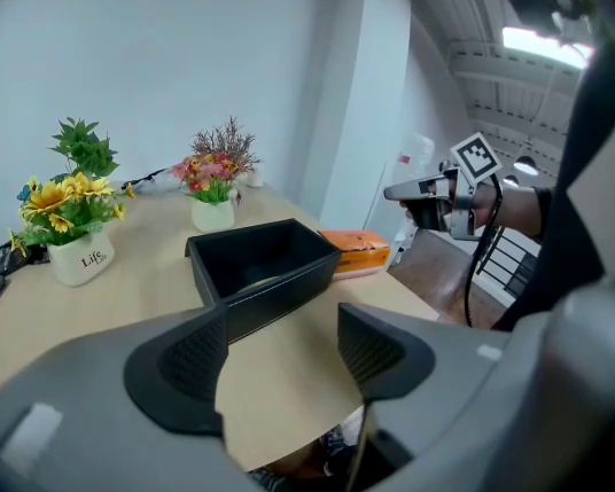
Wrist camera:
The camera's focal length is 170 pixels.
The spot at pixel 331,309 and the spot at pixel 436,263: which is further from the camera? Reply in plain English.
The more distant is the spot at pixel 436,263.

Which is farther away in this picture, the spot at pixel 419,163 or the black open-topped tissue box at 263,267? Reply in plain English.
That's the spot at pixel 419,163.

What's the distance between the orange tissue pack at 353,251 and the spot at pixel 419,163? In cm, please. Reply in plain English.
About 136.9 centimetres apart.

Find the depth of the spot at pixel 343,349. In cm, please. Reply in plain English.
About 9.1 centimetres.

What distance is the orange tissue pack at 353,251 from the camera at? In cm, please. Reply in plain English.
It's about 33.1 centimetres away.

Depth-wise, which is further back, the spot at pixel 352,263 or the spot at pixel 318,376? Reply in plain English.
I think the spot at pixel 352,263.

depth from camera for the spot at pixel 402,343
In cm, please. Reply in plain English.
5.4 centimetres from the camera.

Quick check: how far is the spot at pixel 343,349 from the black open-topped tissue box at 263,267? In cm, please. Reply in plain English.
Looks like 26.0 centimetres.

